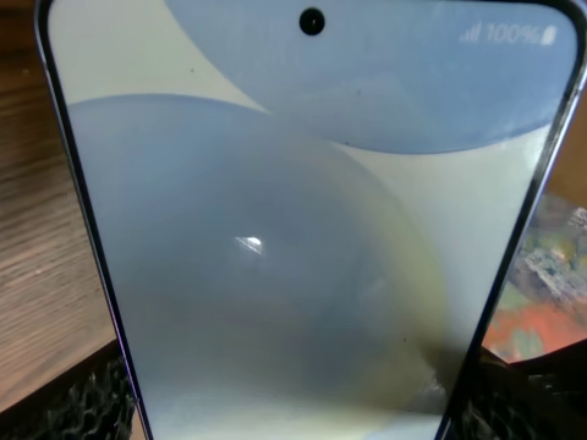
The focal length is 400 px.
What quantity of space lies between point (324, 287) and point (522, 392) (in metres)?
0.039

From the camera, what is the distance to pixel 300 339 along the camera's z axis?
3.12 inches

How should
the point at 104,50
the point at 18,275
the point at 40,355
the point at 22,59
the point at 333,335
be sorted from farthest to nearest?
1. the point at 40,355
2. the point at 18,275
3. the point at 22,59
4. the point at 333,335
5. the point at 104,50

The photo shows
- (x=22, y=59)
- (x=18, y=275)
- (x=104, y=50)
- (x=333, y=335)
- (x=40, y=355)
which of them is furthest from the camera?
(x=40, y=355)

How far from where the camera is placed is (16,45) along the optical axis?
0.349 feet

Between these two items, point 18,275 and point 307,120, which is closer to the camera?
point 307,120

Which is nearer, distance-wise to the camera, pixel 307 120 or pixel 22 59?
pixel 307 120

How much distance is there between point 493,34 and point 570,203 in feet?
2.779

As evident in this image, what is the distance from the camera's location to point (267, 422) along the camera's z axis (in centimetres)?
9.0

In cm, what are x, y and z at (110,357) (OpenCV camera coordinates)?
(-3.8, 2.8, 8.2)

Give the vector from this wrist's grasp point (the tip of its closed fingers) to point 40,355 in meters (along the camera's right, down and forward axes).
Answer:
(-0.107, 0.022, 0.072)

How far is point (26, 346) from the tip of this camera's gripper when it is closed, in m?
0.126

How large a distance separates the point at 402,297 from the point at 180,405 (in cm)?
5.5

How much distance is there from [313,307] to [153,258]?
0.101ft

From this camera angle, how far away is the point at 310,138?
0.061 m

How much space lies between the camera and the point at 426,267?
71mm

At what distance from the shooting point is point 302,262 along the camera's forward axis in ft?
0.234

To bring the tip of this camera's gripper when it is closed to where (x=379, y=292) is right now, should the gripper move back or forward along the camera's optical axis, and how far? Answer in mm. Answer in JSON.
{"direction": "back", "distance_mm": 22}

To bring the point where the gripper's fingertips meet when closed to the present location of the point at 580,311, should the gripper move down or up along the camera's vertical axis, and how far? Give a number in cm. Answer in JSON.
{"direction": "down", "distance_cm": 15.8}

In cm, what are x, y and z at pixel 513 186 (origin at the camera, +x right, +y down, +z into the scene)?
(3.5, -0.5, 6.3)

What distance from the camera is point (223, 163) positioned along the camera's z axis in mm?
64

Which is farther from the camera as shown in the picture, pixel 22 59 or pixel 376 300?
pixel 22 59

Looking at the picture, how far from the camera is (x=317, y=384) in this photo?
0.278 ft

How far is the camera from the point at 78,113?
6.1cm

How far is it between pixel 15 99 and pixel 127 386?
8.6cm

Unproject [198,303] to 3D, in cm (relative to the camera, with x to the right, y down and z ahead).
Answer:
(-1.8, 1.6, 7.6)

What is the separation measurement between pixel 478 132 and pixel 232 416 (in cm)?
7.7
